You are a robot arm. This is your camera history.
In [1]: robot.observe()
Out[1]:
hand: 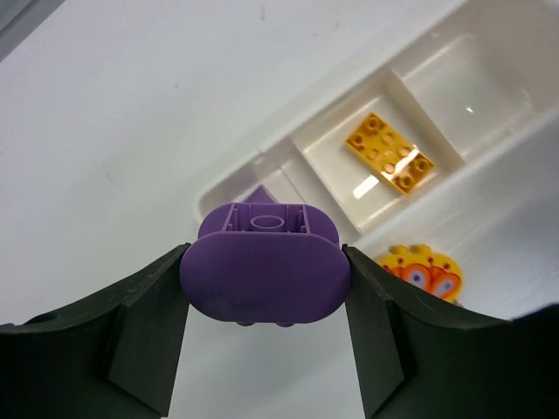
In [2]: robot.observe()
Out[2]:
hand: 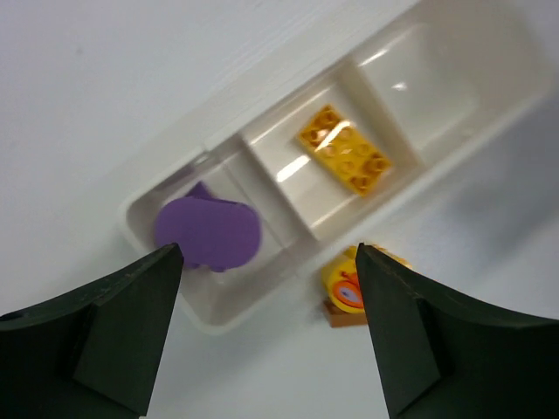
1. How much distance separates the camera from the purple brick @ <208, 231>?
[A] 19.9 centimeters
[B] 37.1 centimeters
A
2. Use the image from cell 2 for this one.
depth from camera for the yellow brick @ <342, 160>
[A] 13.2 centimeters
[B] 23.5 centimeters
B
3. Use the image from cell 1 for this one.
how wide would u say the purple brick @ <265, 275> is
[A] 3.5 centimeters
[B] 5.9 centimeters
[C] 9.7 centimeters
B
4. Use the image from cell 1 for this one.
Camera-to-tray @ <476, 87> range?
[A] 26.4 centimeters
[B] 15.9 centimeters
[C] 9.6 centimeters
A
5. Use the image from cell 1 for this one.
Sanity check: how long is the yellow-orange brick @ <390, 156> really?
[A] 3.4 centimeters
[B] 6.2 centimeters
B
